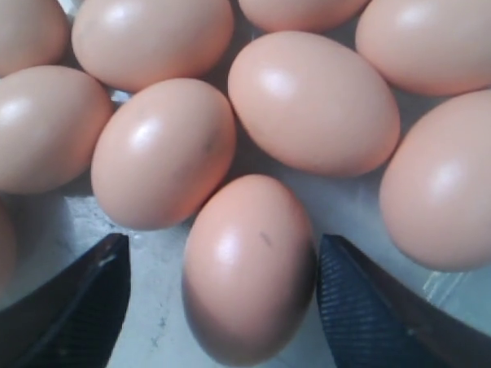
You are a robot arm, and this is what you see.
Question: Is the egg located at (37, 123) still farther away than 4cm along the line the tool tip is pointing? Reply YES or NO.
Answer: NO

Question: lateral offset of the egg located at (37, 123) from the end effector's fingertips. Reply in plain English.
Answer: The TCP must translate sideways to align with the egg located at (37, 123), by 0.057m to the left.

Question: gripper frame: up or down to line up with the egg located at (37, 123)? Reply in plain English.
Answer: In the gripper's frame, the vertical direction toward the egg located at (37, 123) is up.

